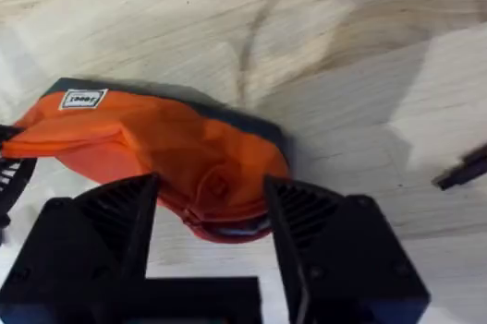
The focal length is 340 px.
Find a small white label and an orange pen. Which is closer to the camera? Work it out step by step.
Small white label: pixel (83, 101), depth ≈ 25.4 cm
Orange pen: pixel (469, 167), depth ≈ 21.6 cm
Comparison: 21.6 < 25.4
Closer: orange pen
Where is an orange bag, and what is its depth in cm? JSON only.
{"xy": [174, 153], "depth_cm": 21.8}
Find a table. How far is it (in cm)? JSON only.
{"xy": [349, 75], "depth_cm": 23.4}
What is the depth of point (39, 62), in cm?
32.6
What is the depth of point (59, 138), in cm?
22.3
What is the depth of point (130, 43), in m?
0.287
